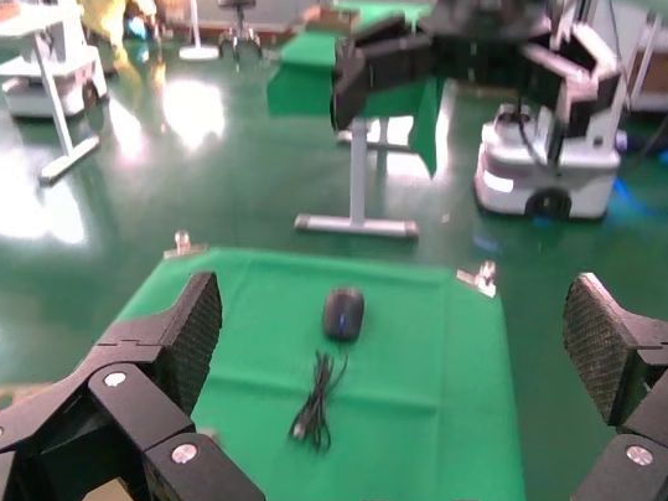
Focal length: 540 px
The point at (505, 197) or the point at (237, 112): which one is nearer the camera?

The point at (505, 197).

Depth to the point at (488, 283), please. A rough figure will do.

0.9 m.

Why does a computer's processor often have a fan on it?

The fan carries away the heat the processor makes so that it doesn't get too hot.

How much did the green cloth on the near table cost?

Can't tell from the photo

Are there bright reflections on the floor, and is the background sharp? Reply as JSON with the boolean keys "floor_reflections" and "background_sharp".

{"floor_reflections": true, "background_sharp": false}

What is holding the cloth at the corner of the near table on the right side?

A metal clip

Estimate, in the real 3D scene, the distance from the mouse at (343, 311) to the point at (352, 438). A rough figure will do.

0.2 m.

what is distance of the mouse at (343, 311) to the camera
A rough figure will do.

0.8 m.

